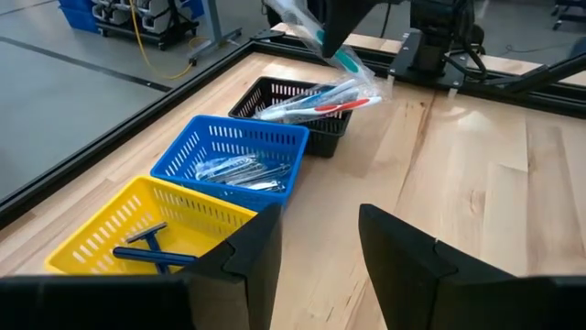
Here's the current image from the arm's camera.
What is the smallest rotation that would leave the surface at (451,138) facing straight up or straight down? 0°
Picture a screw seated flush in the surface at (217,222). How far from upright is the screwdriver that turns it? 83°
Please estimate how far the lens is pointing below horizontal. 44°
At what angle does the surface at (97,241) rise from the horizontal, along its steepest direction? 77°
